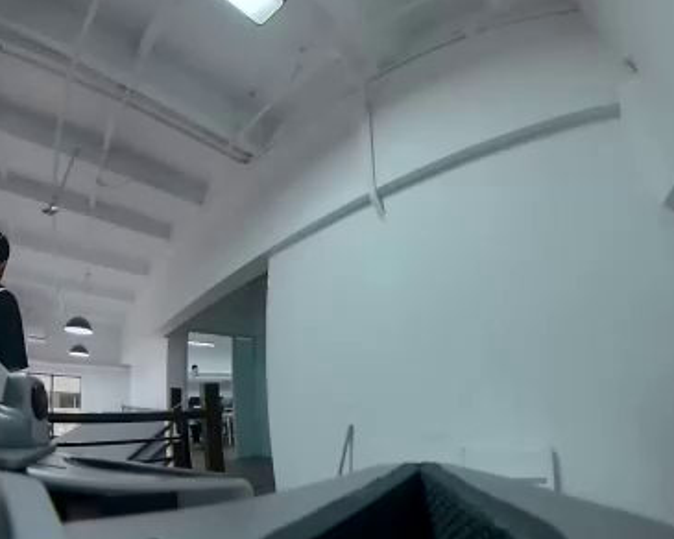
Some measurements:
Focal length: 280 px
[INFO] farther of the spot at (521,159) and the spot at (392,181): the spot at (392,181)
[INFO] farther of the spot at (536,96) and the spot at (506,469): the spot at (536,96)
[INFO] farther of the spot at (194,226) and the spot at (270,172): the spot at (194,226)
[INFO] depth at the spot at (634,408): 465 millimetres
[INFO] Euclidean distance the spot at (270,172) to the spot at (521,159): 1955 millimetres
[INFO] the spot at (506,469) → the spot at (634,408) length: 485 millimetres
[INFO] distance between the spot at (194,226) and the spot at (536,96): 3713 millimetres
